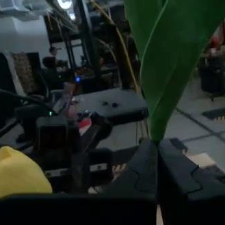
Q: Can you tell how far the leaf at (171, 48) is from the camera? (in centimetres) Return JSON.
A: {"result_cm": 8.9}
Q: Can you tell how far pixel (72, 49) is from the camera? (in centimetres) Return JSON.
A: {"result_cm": 427.0}
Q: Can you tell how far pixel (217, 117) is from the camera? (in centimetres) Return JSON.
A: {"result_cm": 322.3}
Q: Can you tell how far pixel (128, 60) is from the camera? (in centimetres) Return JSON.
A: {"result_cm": 124.0}
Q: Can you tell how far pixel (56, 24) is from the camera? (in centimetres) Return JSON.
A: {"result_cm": 437.4}
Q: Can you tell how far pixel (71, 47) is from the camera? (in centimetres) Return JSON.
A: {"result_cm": 425.6}
